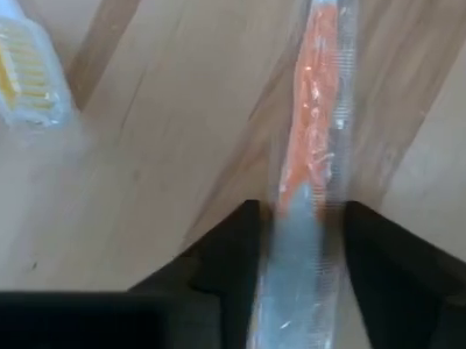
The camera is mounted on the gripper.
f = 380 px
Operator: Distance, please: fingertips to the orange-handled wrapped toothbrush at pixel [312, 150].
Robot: 1.1 in.
